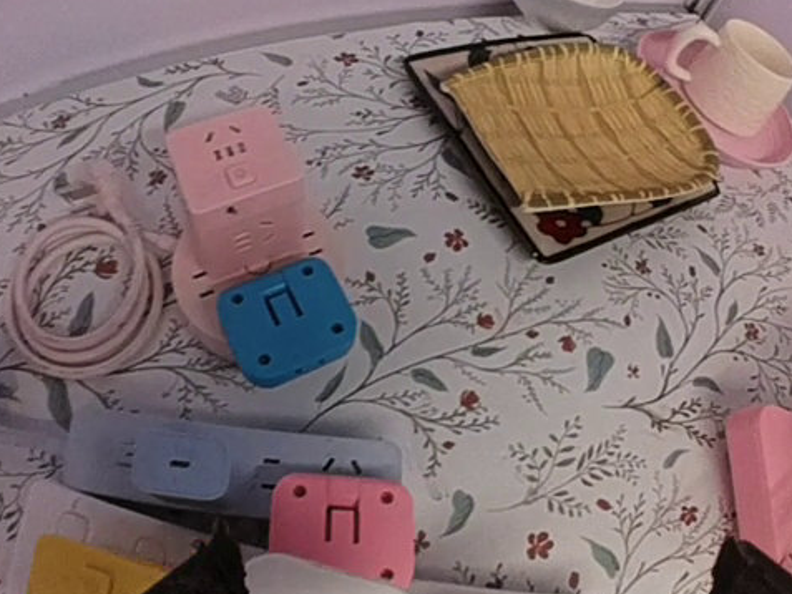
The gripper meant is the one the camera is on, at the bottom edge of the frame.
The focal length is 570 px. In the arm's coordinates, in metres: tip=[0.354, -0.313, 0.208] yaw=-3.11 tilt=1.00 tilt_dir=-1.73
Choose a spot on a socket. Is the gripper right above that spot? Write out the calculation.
Socket: pixel (188, 465)
Going straight down, the gripper lands at: (402, 583)
Error right in the image ≈ -0.085 m
Error up in the image ≈ 0.040 m
Image right, in the arm's axes = (cos(yaw), sin(yaw)) = (cos(-3.11), sin(-3.11)) = (-1.000, -0.032)
Image up, in the arm's axes = (-sin(yaw), cos(yaw)) = (0.032, -1.000)
Move = error right × image right + error up × image up = -0.085 × (-1.000, -0.032) + 0.040 × (0.032, -1.000) = (0.086, -0.037) m
Target = tip + move = (0.354, -0.313) + (0.086, -0.037) = (0.440, -0.350) m
Length of the move = √(0.086² + (-0.037)²) = 0.094 m
Lined up (within 0.02 m)? 0.094 ≥ 0.02, so no
